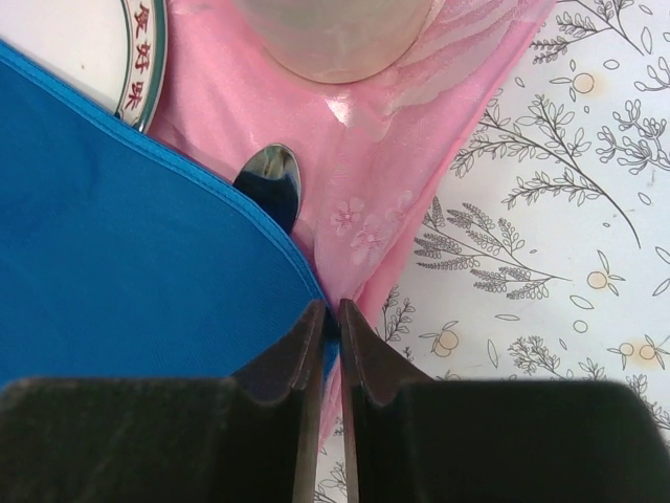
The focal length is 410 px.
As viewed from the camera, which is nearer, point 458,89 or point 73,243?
point 458,89

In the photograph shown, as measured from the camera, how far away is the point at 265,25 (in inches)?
5.75

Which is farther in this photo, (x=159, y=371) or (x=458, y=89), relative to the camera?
(x=159, y=371)

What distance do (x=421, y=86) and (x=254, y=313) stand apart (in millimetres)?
128

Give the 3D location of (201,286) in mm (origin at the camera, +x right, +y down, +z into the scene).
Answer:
(-64, 15, 197)

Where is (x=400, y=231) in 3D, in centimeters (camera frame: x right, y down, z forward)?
(2.8, -1.1, 17.5)

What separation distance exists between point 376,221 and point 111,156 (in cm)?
12.8

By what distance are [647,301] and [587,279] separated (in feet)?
0.092

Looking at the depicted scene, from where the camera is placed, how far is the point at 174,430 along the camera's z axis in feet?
0.102

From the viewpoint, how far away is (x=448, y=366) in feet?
0.653

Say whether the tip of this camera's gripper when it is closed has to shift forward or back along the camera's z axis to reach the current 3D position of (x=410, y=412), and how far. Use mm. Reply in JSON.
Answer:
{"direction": "back", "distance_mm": 110}

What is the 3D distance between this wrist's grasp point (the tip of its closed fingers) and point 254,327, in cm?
6.1

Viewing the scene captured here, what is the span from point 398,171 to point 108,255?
0.145 m

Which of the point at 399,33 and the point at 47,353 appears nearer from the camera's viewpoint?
the point at 399,33

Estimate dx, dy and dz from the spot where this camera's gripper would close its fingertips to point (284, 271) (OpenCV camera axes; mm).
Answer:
(-22, -12, 42)

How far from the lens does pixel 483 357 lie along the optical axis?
197 millimetres

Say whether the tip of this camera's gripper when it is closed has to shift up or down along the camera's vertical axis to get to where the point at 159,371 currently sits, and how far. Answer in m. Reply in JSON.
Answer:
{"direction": "down", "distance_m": 0.038}

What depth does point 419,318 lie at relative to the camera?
19.9cm

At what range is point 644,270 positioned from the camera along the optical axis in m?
0.185

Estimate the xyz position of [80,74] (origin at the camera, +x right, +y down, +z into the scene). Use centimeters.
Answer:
(-12.8, -9.1, 20.4)

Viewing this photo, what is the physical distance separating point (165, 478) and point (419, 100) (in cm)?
18.1

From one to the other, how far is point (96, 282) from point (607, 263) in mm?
245

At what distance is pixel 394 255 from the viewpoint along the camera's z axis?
7.03 inches

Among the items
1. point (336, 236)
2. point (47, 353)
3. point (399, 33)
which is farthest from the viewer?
point (47, 353)

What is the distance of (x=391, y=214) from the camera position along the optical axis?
0.577 feet

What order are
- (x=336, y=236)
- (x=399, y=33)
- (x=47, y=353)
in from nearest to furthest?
(x=399, y=33) → (x=336, y=236) → (x=47, y=353)

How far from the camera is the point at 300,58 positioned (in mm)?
170
